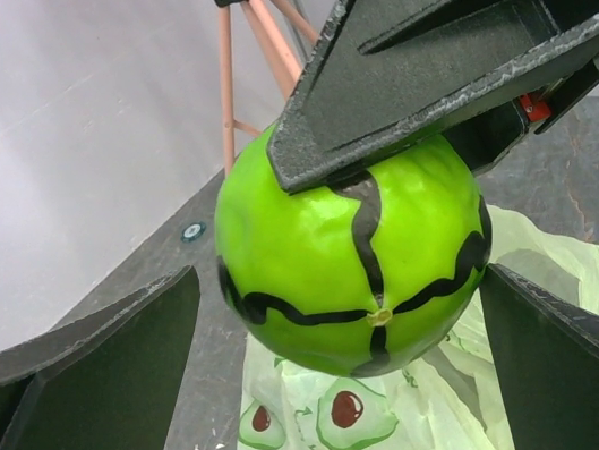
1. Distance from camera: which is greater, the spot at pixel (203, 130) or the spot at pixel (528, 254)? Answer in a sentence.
Of the spot at pixel (203, 130) and the spot at pixel (528, 254), the more distant from the viewpoint is the spot at pixel (203, 130).
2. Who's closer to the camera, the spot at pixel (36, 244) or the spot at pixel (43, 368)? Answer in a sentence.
Between the spot at pixel (43, 368) and the spot at pixel (36, 244), the nearer to the camera turns out to be the spot at pixel (43, 368).
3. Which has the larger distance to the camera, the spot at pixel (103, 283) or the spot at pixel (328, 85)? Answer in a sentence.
Between the spot at pixel (103, 283) and the spot at pixel (328, 85), the greater distance from the camera belongs to the spot at pixel (103, 283).
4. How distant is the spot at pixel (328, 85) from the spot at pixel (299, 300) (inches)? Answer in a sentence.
The distance separating the spot at pixel (299, 300) and the spot at pixel (328, 85) is roughly 2.0in.
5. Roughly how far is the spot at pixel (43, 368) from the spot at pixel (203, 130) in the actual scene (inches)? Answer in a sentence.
The segment joining the spot at pixel (43, 368) and the spot at pixel (203, 130) has a length of 30.3in.
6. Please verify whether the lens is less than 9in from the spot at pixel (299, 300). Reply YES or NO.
YES.
